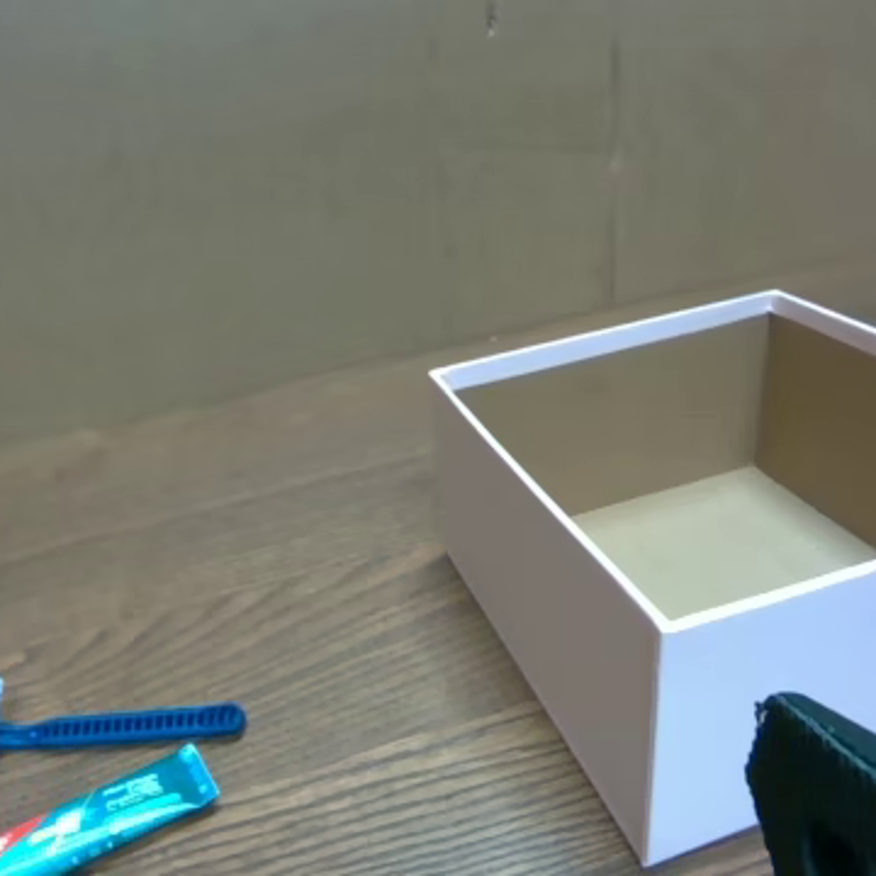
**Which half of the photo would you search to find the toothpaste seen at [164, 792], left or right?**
Left.

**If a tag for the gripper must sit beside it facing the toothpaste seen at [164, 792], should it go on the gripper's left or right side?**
Left.

